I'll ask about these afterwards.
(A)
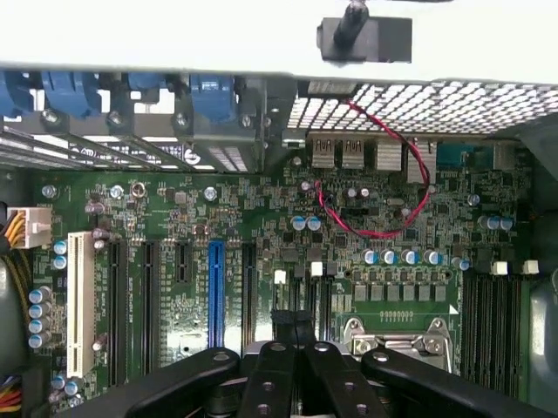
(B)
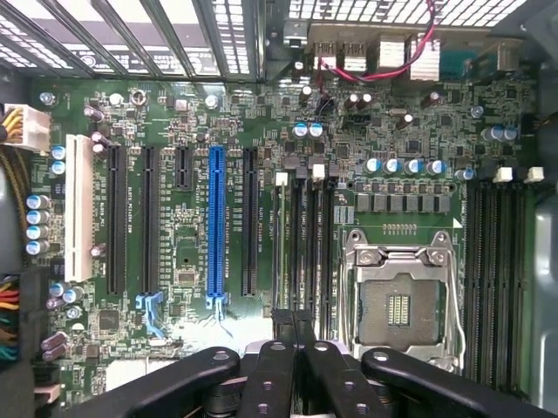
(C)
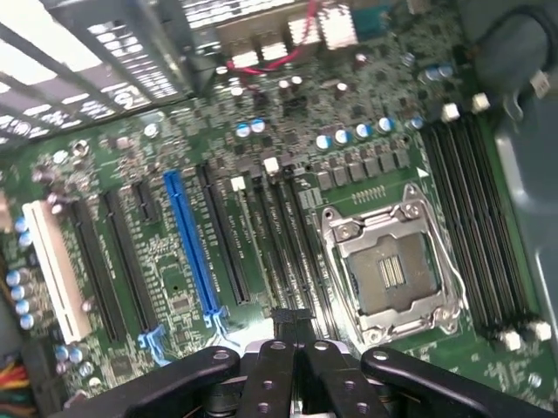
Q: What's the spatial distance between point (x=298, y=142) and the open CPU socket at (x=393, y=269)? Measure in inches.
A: 4.0 inches
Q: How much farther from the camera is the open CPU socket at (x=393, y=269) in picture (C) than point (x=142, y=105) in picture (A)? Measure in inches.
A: 4.4 inches
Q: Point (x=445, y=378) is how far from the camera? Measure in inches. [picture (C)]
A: 3.5 inches
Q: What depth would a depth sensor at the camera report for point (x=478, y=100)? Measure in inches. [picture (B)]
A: 8.8 inches
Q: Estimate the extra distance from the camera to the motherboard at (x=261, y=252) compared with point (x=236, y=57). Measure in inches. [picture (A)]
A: 6.0 inches
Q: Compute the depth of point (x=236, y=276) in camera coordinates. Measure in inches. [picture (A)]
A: 8.6 inches
